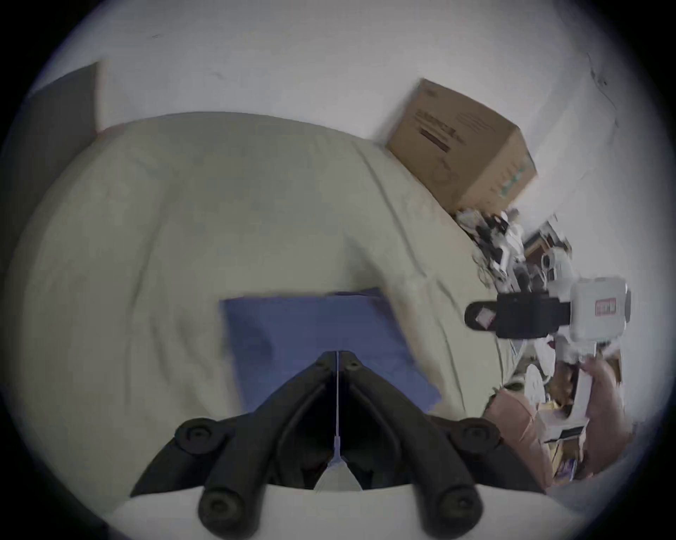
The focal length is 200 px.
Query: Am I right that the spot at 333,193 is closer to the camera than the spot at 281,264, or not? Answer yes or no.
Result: no
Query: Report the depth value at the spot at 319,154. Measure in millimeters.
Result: It's about 557 mm away.
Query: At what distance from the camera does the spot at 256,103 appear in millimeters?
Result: Roughly 609 mm from the viewpoint.
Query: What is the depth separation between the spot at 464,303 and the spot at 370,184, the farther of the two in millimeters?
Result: About 148 mm further away.
